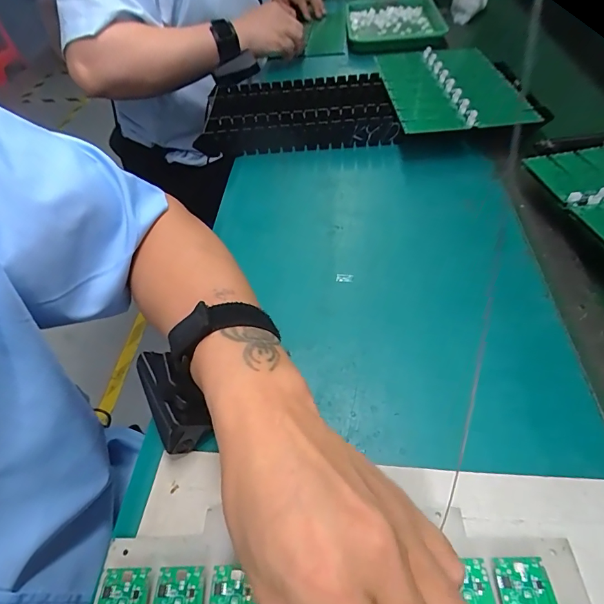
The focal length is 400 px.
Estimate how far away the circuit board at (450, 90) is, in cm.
52.8
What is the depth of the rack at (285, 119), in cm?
52.6
